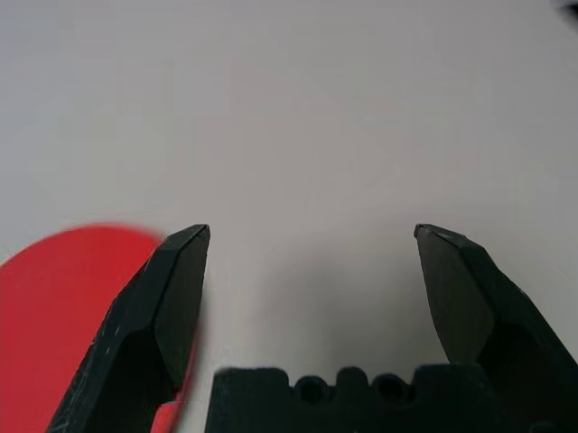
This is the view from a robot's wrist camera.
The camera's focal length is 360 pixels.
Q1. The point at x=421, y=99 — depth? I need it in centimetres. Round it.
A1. 24 centimetres from the camera.

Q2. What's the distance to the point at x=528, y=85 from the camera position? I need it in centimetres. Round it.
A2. The point at x=528, y=85 sits about 23 centimetres away.

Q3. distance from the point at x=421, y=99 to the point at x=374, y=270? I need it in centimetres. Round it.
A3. Around 13 centimetres, point to point.

